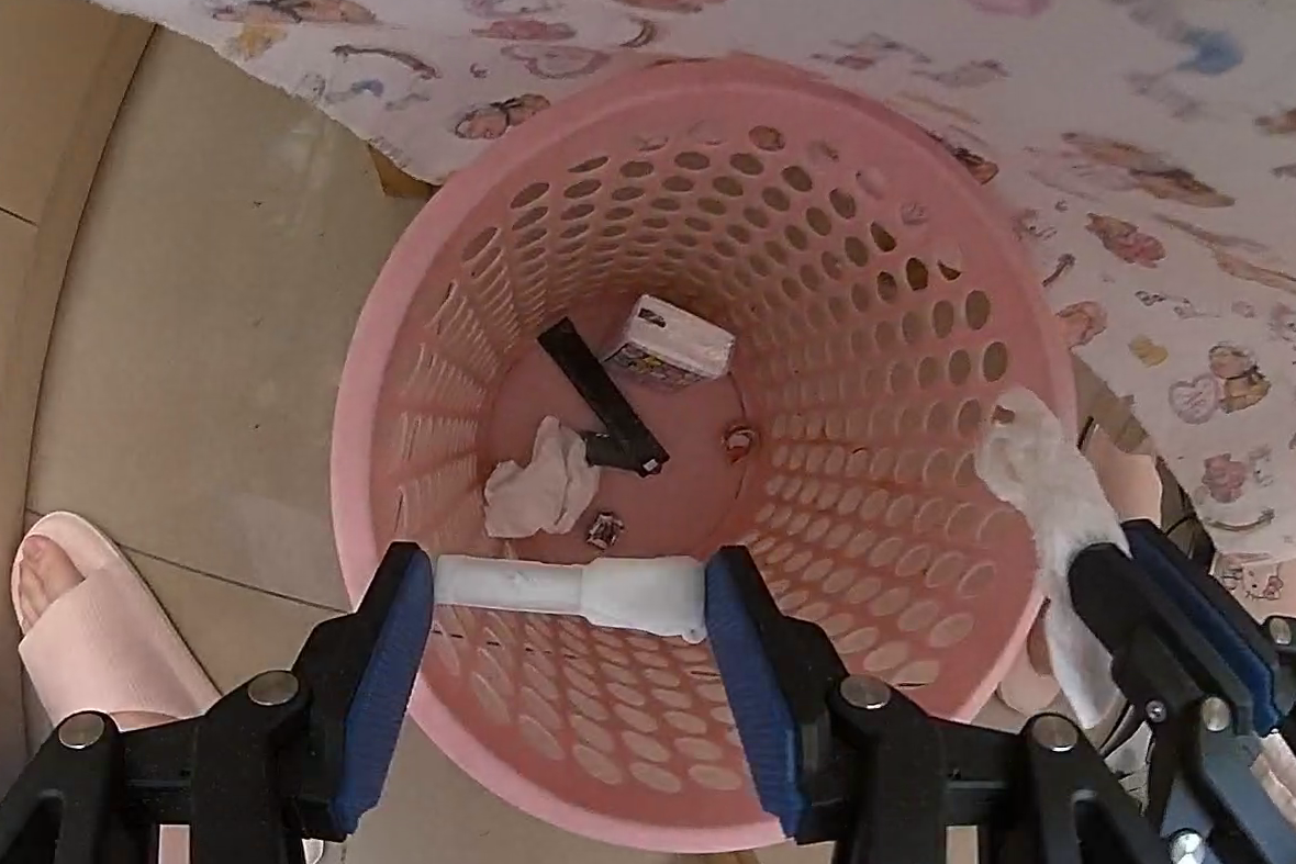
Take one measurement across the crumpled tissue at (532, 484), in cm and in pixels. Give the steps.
Actual size ≈ 5.1 cm
Endpoints: (508, 461), (574, 525)
Apparent size = √((574 - 508)² + (525 - 461)²) = 92 px
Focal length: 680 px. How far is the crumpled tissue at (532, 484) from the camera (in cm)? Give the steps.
Distance = focal length × actual size / apparent size = 680 × 5.1 / 92 = 37.7 cm
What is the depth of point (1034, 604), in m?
0.184
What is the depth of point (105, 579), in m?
0.307
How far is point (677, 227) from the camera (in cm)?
28.3
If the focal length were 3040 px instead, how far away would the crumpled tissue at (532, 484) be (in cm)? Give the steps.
Distance = focal length × actual size / apparent size = 3040 × 5.1 / 92 = 168.5 cm
